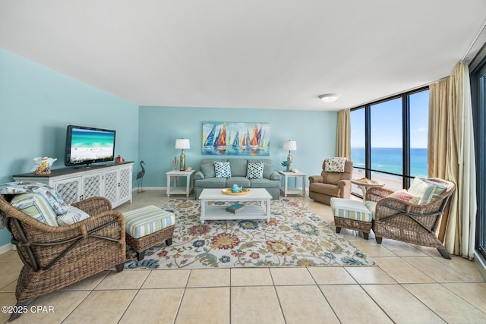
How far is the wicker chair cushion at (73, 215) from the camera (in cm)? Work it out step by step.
Endpoints: (58, 224), (87, 213)
True span: about 27.9 cm
Apparent span = sqrt((87 - 58)^2 + (224 - 213)^2) = 31 px
Focal length: about 180 px
Depth = focal length * true span / apparent span = 180 * 27.9 / 31 = 162.0 cm
